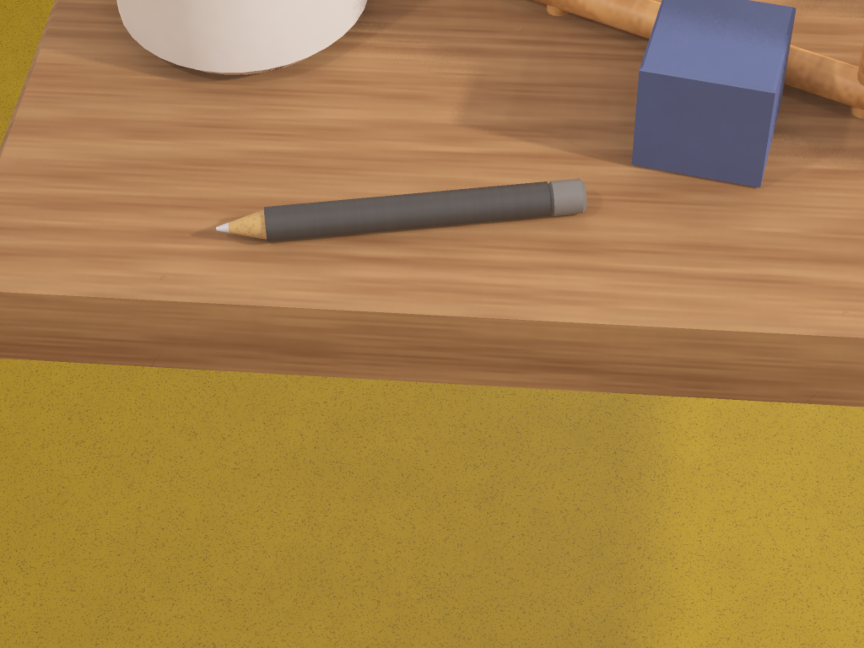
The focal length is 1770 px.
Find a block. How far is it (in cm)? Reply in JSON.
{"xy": [712, 88], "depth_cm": 43.0}
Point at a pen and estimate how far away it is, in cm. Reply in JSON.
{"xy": [413, 211], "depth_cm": 43.8}
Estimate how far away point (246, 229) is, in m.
0.438
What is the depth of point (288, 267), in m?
0.437
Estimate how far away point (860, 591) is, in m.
1.339
